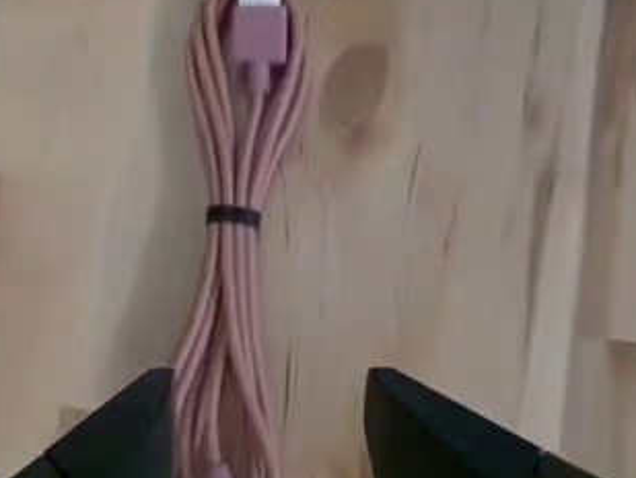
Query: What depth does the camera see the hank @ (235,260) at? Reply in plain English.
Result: Measured from the camera, the hank @ (235,260) is 17.7 cm away.
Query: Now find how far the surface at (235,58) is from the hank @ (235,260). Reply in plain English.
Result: Measured in 3D, the distance from the hank @ (235,260) to the surface at (235,58) is 5.5 cm.
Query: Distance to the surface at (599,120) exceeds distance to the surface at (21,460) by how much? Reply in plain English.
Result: The range offset of the surface at (599,120) beyond the surface at (21,460) is 2.6 cm.
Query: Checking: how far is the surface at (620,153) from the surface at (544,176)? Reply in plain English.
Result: The distance from the surface at (620,153) to the surface at (544,176) is 2.1 cm.
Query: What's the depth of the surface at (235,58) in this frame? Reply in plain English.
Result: Measured from the camera, the surface at (235,58) is 18.2 cm away.
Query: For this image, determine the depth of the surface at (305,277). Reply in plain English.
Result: The image puts the surface at (305,277) at a depth of 18.1 cm.
